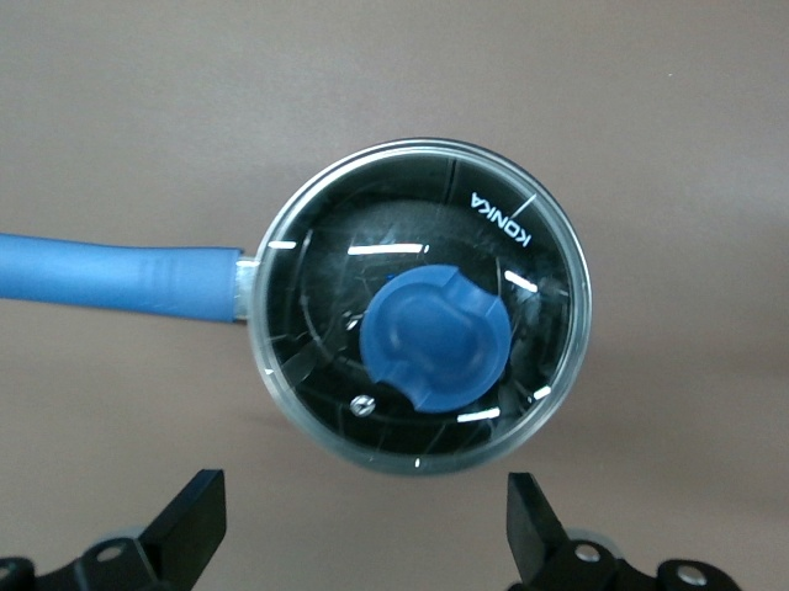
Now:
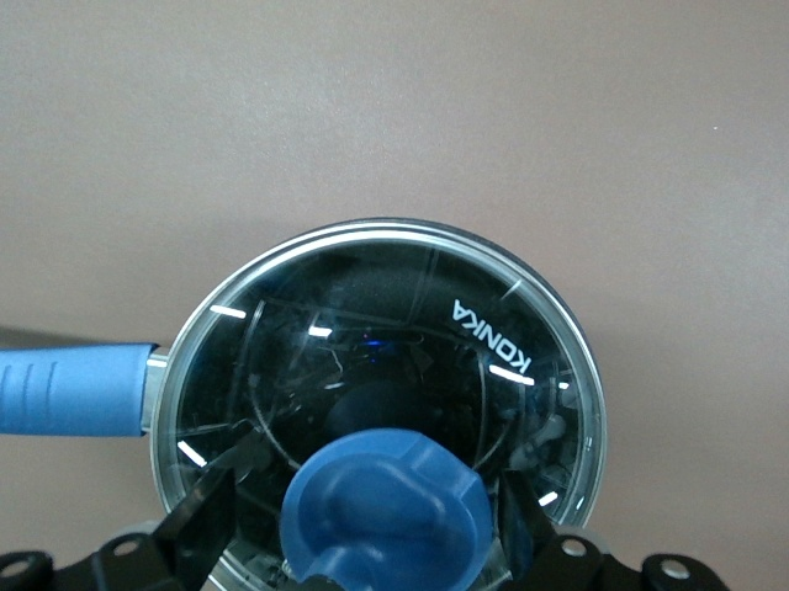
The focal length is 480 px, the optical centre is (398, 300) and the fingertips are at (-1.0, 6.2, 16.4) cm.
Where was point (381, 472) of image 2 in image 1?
[430, 301]
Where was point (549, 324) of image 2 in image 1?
[547, 219]
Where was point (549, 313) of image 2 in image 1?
[547, 210]
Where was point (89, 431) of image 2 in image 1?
[198, 315]
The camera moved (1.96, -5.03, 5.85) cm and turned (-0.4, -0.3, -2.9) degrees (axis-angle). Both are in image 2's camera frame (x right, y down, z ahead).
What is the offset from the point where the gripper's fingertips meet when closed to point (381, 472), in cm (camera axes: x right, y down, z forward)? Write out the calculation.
Match in image 1: (430, 301)
Lens distortion: small
With the camera's turn undone = (430, 301) rotated by (0.4, 0.3, 2.9) degrees = (433, 299)
Disparity in y = 299 − 472 = -173 px
Pixels from centre = 299 − 300 = -1 px
Depth = (focal length × move down − pixels from centre × move ahead) / disparity = (480 × (-5.03) − (-1) × 5.85) / (-173) = (-2414.4 − (-5.85)) / (-173) = -2408.55 / (-173) = 13.9 cm
Right of the camera = (x − centre x) × depth / focal length = (381 − 398) × 13.9 / 480 = -0.5 cm
Down from the camera = (y − centre y) × depth / focal length = (472 − 300) × 13.9 / 480 = 5.0 cm
From the fingertips = (right, down, depth) − fingertips = (-0.5, 5.0, 13.9) − (-1.0, 6.2, 16.4) = (0.5, -1.2, -2.5) cm
Between the fingers? maybe
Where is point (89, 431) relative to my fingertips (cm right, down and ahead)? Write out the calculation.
Match in image 1: (198, 315)
Lens distortion: small
With the camera's turn undone = (198, 315) rotated by (0.4, 0.3, 2.9) degrees = (201, 302)
Disparity in y = 302 − 431 = -129 px
Pixels from centre = 302 − 300 = 2 px
Depth = (focal length × move down − pixels from centre × move ahead) / disparity = (480 × (-5.03) − 2 × 5.85) / (-129) = (-2414.4 − 11.7) / (-129) = -2426.1 / (-129) = 18.8 cm
Right of the camera ≈ -12.3 cm
Down from the camera ≈ 5.2 cm
From the fingertips = (right, down, depth) − fingertips = (-12.3, 5.2, 18.8) − (-1.0, 6.2, 16.4) = (-11.3, -1.0, 2.4) cm
Between the fingers? no
